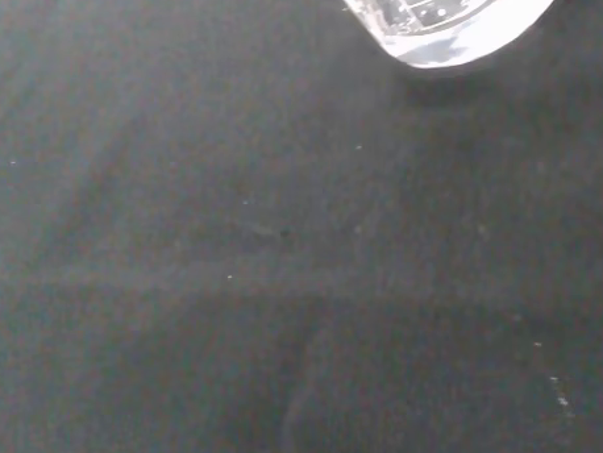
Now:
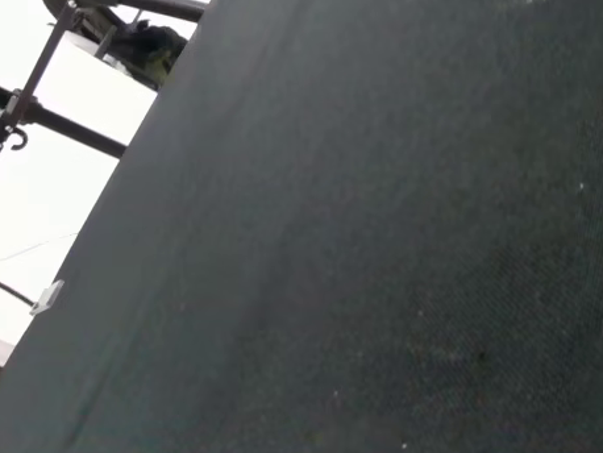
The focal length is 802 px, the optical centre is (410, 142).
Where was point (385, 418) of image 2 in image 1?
[215, 261]
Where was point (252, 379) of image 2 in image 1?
[99, 228]
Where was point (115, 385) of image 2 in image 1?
out of view
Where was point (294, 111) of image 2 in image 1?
[131, 20]
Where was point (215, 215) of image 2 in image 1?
[44, 90]
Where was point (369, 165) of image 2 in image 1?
[207, 91]
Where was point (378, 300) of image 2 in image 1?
[212, 190]
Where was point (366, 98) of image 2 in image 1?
[206, 34]
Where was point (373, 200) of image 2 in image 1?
[210, 119]
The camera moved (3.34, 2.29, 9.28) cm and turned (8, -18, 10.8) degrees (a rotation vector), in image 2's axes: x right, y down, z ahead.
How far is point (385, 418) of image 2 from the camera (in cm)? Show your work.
In image 1: (215, 261)
Lens distortion: small
With the camera's turn undone = (215, 261) rotated by (-8, 18, -10.8) degrees = (504, 386)
Parallax in x = 504 - 385 = 119 px
Pixels from centre = 504 - 410 = 94 px
Depth = (focal length × move right - pixels from centre × move ahead) / parallax = (802 × 3.34 - 94 × 9.28) / 119 = (2678.68 - 872.32) / 119 = 1806.36 / 119 = 15.2 cm
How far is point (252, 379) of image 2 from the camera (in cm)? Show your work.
In image 1: (99, 228)
Lens distortion: small
With the camera's turn undone = (99, 228) rotated by (-8, 18, -10.8) degrees = (390, 367)
Parallax in x = 390 - 252 = 138 px
Pixels from centre = 390 - 410 = -20 px
Depth = (focal length × move right - pixels from centre × move ahead) / parallax = (802 × 3.34 - (-20) × 9.28) / 138 = (2678.68 - (-185.6)) / 138 = 2864.28 / 138 = 20.8 cm
